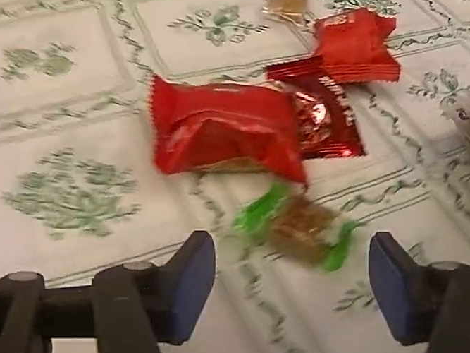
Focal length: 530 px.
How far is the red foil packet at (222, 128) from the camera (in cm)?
21.2
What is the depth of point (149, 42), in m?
0.268
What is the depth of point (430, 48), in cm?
31.2
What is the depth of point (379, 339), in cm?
17.0
